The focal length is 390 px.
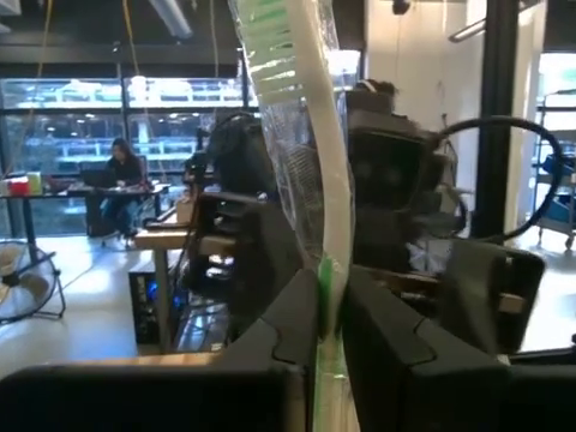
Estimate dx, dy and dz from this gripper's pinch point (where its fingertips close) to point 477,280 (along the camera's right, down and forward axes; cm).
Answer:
(7.7, 1.0, 7.2)

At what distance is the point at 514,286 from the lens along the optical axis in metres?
0.197

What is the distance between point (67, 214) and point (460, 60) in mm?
4469

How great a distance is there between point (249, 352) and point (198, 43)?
4.513 meters

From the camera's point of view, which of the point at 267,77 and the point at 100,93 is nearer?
the point at 267,77

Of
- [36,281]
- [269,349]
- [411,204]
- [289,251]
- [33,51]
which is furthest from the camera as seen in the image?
[33,51]

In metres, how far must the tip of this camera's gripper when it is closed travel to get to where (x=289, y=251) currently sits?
0.075

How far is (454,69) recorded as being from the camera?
408.6cm

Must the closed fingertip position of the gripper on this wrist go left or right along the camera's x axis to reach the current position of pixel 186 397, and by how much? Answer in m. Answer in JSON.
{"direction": "left", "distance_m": 0.022}

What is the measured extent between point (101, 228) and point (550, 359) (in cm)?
417.0

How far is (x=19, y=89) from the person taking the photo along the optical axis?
4117 millimetres

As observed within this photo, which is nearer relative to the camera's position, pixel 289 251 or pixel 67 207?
pixel 289 251

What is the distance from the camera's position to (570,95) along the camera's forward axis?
13.887 ft

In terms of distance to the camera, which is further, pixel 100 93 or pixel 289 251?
pixel 100 93

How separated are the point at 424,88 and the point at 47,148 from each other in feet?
13.508

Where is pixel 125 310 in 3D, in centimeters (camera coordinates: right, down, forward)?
(-126.3, 73.4, 303.7)

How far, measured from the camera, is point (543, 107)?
14.030ft

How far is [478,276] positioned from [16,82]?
16.714ft

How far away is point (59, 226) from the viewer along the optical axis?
13.708 ft

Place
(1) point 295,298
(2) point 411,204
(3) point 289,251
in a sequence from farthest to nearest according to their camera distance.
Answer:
(2) point 411,204 → (3) point 289,251 → (1) point 295,298

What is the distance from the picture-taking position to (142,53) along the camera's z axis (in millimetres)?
4088

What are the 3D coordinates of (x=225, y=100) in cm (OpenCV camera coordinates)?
(-67.1, -123.8, 418.4)

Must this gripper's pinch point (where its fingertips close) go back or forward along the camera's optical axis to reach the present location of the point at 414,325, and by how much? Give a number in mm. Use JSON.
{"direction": "back", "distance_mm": 39}

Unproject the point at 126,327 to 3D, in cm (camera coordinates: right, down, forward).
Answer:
(-113.9, 78.6, 275.7)

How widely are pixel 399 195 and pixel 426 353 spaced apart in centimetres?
16.4

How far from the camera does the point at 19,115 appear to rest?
13.653 ft

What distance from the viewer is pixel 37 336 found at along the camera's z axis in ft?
8.768
